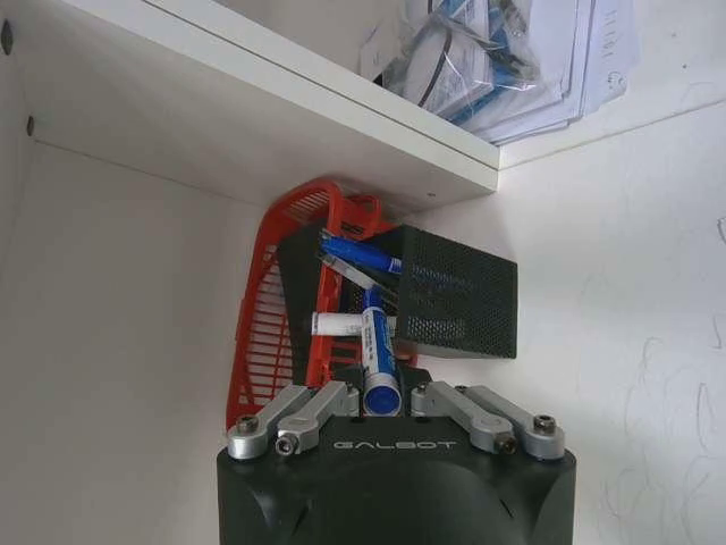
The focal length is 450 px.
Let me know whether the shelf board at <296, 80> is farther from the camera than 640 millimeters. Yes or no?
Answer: no
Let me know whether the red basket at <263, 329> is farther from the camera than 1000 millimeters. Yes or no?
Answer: no
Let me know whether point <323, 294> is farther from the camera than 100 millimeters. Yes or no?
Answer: yes
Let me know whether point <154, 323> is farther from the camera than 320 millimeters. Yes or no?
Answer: yes
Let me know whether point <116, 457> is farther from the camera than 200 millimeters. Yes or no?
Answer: yes
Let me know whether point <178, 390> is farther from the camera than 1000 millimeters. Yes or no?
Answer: no
